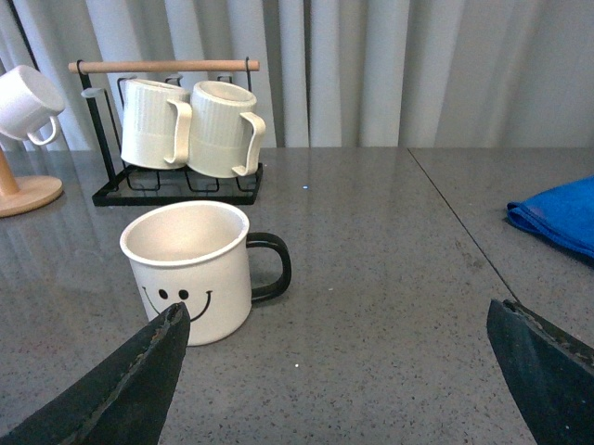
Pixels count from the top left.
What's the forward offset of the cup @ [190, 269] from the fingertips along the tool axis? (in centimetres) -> ~13cm
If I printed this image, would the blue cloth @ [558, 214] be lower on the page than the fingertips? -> no
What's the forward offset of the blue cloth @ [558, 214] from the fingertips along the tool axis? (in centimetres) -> ~30cm
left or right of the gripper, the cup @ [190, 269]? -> left
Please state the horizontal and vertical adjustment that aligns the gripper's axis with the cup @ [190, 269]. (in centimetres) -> 8cm to the left and 8cm down
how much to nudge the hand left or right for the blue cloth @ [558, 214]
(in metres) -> 0.29m to the right
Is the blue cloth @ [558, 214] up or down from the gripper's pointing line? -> down
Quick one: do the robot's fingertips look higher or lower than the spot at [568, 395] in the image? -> higher
